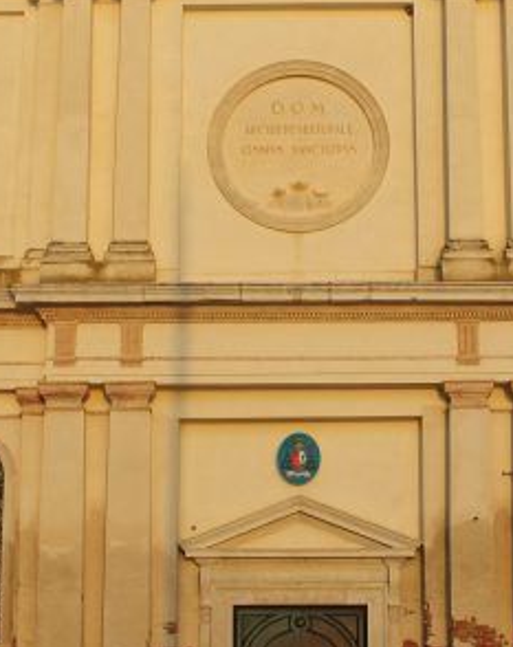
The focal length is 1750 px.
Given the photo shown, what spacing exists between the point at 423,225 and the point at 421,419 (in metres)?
2.89

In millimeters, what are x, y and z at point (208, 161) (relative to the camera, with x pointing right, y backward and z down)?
(-725, -26126, -2424)

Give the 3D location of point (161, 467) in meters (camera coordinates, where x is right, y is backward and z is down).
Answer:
(-1.35, -24.93, 2.05)

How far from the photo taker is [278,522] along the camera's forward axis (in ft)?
81.4

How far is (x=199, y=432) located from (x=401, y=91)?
6010 millimetres

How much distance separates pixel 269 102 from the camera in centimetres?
2645

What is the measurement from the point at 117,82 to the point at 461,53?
5148 mm

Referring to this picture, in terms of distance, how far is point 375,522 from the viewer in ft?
81.3

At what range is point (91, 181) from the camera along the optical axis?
2587cm

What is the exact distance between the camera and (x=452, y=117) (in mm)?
25669

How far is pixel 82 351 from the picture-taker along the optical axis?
2499cm

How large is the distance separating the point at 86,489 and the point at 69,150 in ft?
16.5

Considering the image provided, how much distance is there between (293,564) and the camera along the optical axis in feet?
81.3

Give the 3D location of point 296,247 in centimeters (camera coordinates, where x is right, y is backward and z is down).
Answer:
(59, -2579, -112)

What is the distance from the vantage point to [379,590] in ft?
80.5

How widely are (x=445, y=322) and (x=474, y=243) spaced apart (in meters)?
1.25

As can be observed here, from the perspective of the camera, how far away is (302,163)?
26147 millimetres

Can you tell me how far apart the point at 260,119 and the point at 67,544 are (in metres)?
6.99
